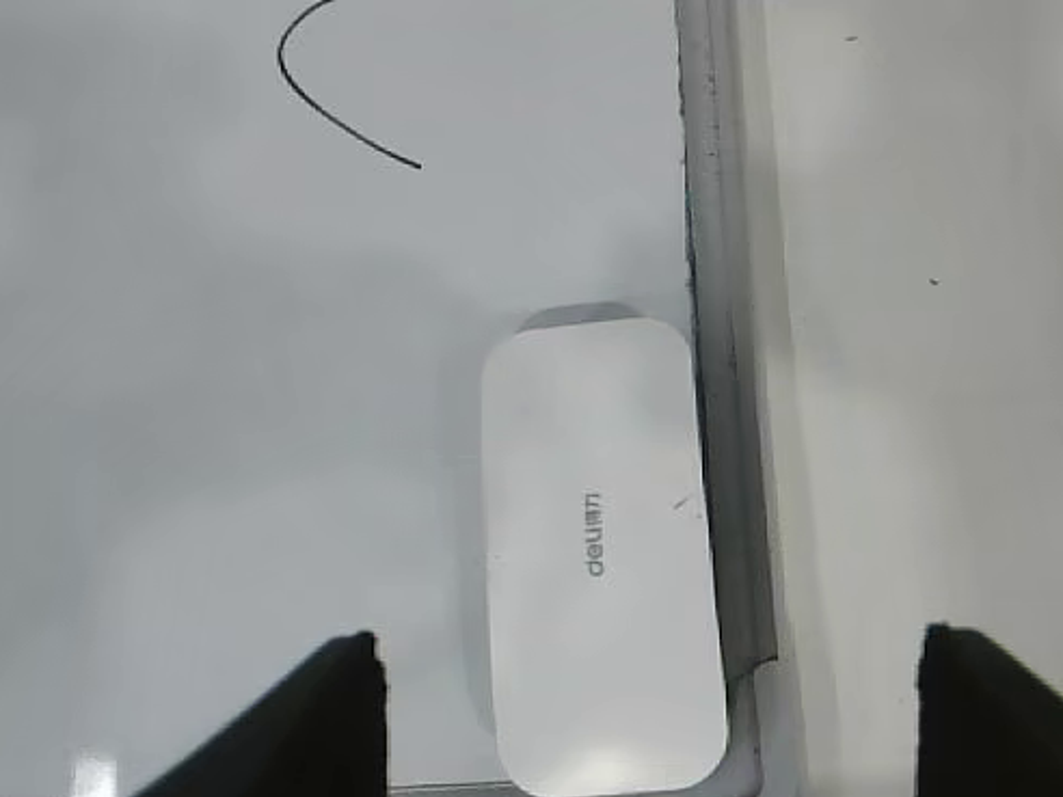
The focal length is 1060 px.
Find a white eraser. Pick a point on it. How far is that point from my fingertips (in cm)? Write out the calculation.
Where the fingertips would meet: pixel (644, 701), depth ≈ 12.1 cm
White eraser: pixel (610, 692), depth ≈ 27.0 cm
Ahead = object depth − fingertip depth = 27.0 − 12.1 = 14.9 cm
Right of the fingertips ≈ -1.0 cm
Down from the fingertips ≈ 2.9 cm
Straight-line distance = √(ahead² + right² + down²) = √(14.9² + (-1.0)² + 2.9²) = 15.2 cm
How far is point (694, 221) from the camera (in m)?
0.337
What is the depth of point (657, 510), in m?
0.281
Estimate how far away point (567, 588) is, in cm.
27.7
